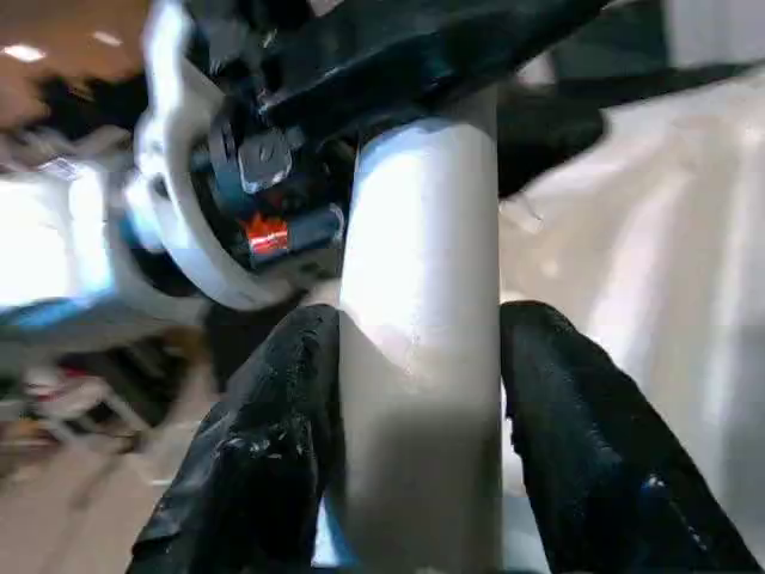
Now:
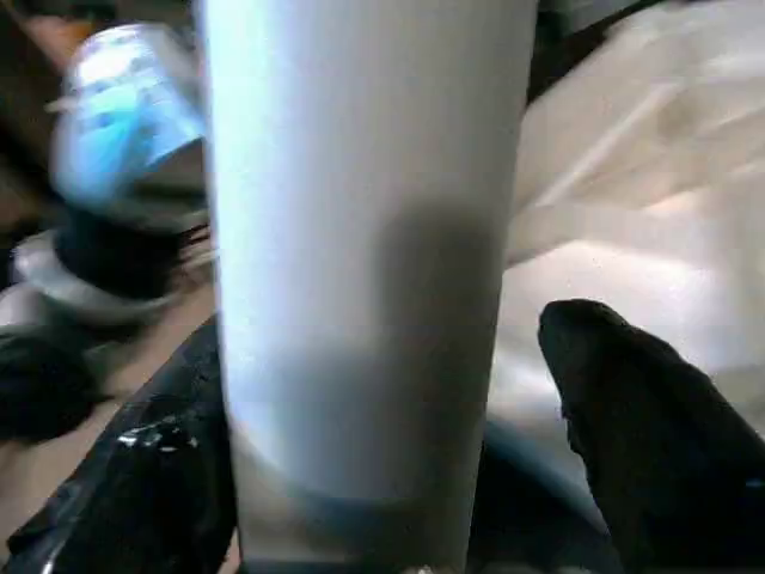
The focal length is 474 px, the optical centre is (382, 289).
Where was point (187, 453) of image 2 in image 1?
on the gripper
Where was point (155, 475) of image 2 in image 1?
on the gripper
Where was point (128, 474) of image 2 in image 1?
on the gripper
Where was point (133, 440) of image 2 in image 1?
on the gripper
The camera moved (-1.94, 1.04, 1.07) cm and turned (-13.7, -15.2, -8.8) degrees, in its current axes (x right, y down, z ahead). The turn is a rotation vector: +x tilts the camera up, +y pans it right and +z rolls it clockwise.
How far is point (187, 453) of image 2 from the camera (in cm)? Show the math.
Same point in image 1: it moves with the camera, so can't triangulate
Depth by eye ≈ 6.2 cm
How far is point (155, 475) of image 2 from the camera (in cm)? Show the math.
Same point in image 1: it moves with the camera, so can't triangulate
Depth by eye ≈ 5.8 cm
